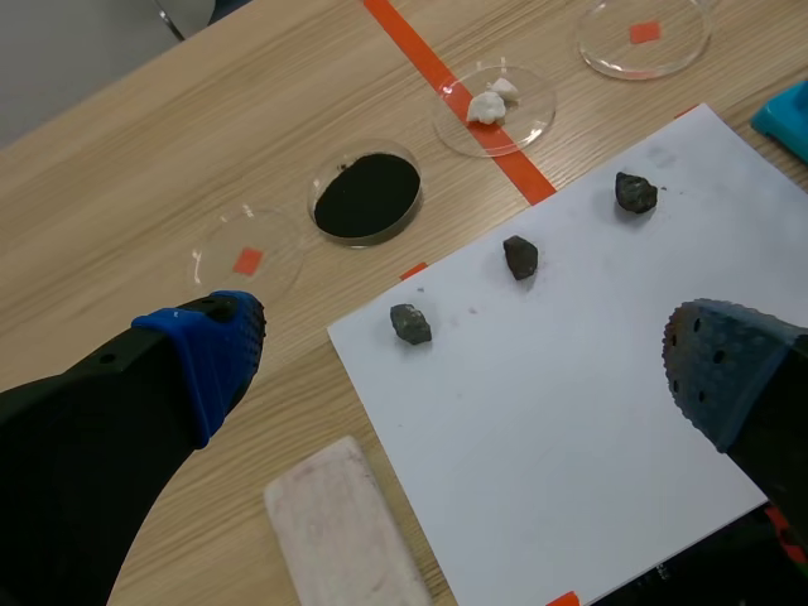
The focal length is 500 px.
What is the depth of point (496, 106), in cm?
36.6
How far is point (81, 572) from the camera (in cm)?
6.7
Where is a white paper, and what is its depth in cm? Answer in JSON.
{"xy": [570, 415], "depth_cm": 28.0}
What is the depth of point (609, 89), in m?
0.36
